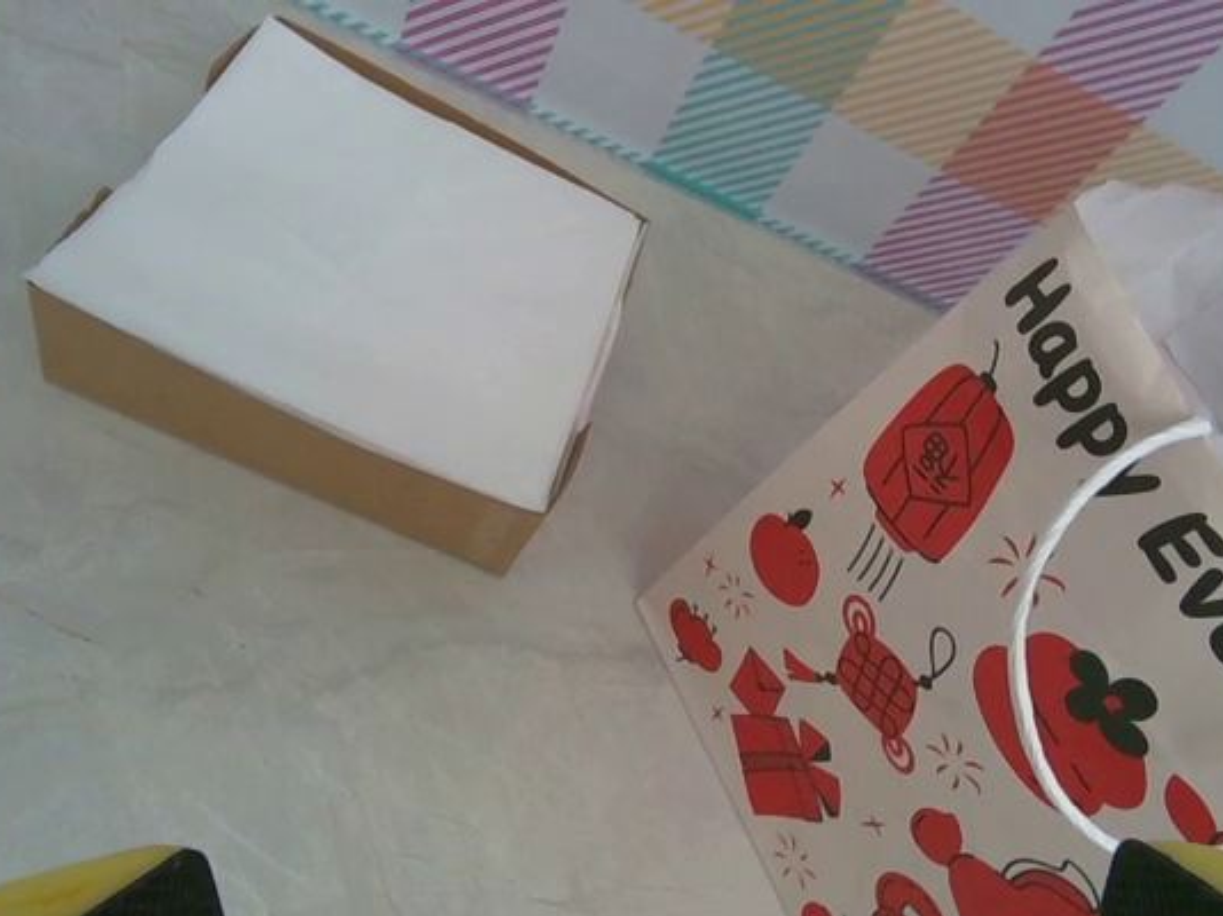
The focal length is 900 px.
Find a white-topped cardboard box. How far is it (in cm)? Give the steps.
Location: (342, 287)
Edges: (134, 179), (595, 382)
Size in pixels = sqrt((595 - 134)^2 + (382 - 179)^2) = 504 px
Physical size: about 20.3 cm
Distance = focal length * physical size / size in pixels = 900 * 20.3 / 504 = 36.2 cm
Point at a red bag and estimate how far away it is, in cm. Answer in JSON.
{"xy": [933, 468], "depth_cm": 27.2}
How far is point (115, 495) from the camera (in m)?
0.35
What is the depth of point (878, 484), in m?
0.29
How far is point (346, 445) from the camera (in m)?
0.35
